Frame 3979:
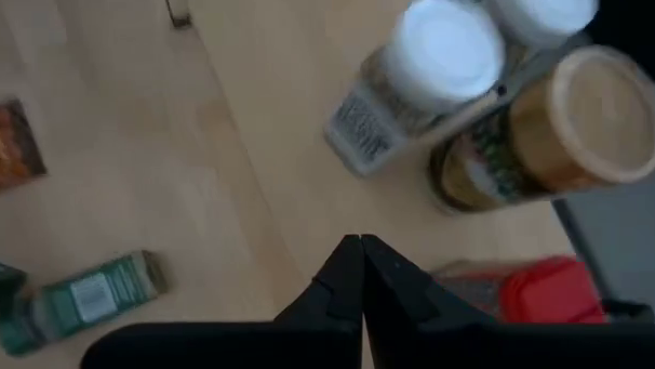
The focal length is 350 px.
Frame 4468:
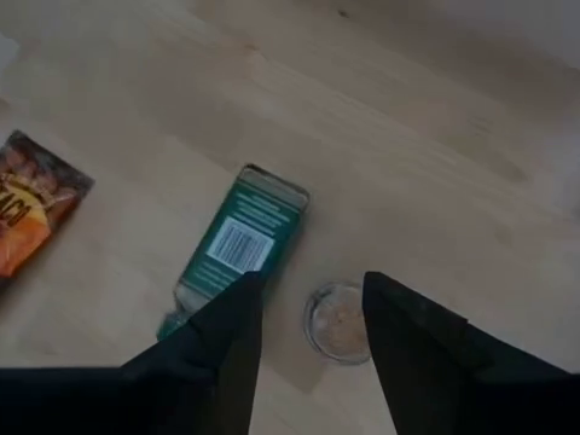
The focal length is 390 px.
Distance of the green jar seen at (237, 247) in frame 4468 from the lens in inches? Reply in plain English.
Its depth is about 8.0 in.

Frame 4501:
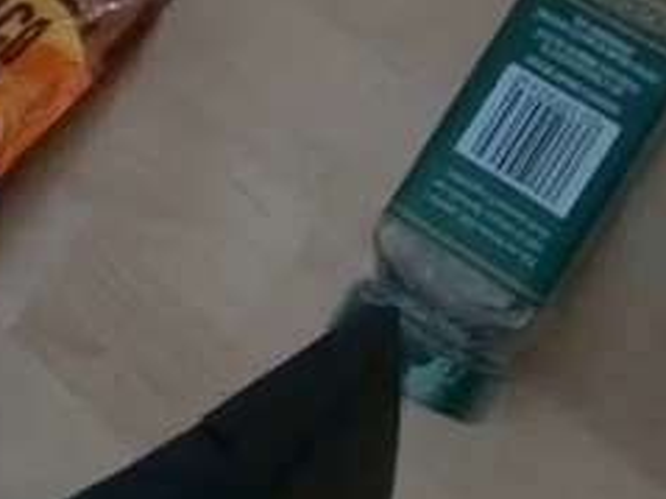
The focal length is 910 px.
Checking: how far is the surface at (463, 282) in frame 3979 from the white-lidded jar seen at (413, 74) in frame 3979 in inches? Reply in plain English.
That's roughly 4.4 in.

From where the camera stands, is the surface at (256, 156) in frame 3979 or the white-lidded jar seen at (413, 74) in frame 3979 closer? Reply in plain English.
Pretty sure it's the white-lidded jar seen at (413, 74) in frame 3979.

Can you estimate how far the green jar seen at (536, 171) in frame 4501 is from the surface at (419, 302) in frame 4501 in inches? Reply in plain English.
approx 1.5 in

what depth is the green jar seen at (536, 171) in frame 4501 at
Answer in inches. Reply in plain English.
Its depth is about 7.5 in.

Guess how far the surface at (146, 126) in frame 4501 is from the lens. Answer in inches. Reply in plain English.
The surface at (146, 126) in frame 4501 sits about 10.9 in away.

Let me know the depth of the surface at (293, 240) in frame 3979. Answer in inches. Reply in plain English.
Looks like 8.2 in.

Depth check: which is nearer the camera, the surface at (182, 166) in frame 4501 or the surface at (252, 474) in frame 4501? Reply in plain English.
The closer one is the surface at (252, 474) in frame 4501.

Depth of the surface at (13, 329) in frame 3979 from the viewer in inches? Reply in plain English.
The camera is 9.8 in from the surface at (13, 329) in frame 3979.

